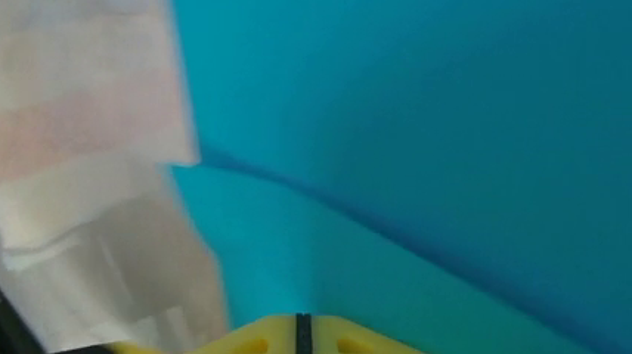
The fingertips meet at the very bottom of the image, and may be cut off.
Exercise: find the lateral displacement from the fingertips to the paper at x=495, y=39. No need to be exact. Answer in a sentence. I'd say 2 cm right.
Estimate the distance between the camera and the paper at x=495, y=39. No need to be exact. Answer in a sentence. The camera is 6 cm from the paper at x=495, y=39.
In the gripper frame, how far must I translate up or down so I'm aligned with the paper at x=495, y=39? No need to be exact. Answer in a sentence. Offset is 5 cm up.
